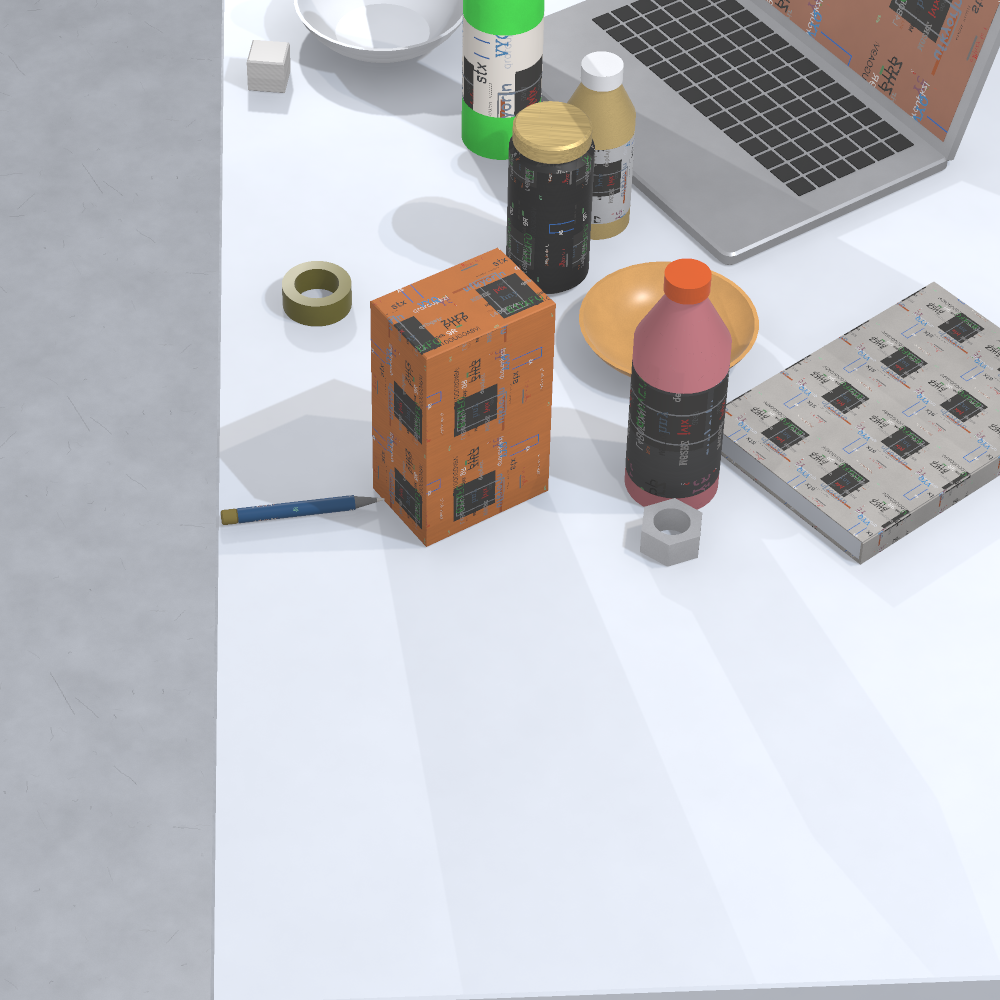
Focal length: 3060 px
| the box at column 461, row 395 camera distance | 1.94 metres |
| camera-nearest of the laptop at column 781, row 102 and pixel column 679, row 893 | pixel column 679, row 893 |
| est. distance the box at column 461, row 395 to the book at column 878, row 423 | 0.32 metres |
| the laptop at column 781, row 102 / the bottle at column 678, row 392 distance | 0.46 metres |
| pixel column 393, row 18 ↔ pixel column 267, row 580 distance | 0.62 metres |
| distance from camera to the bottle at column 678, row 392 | 1.97 metres |
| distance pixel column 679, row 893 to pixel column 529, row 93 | 0.71 metres |
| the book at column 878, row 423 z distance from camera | 2.08 metres |
